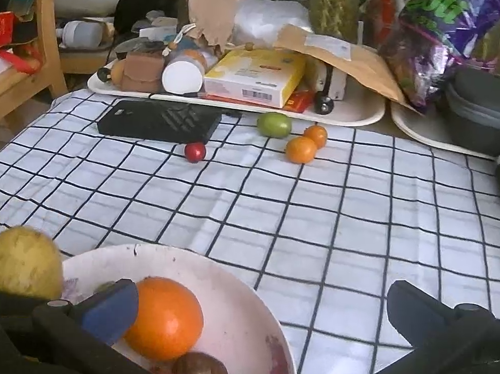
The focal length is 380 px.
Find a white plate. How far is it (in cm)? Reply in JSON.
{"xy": [242, 333], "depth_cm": 22.9}
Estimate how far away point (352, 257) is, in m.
0.30
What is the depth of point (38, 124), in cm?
45.1
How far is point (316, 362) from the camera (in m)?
0.23
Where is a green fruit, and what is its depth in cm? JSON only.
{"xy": [275, 125], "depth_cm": 41.6}
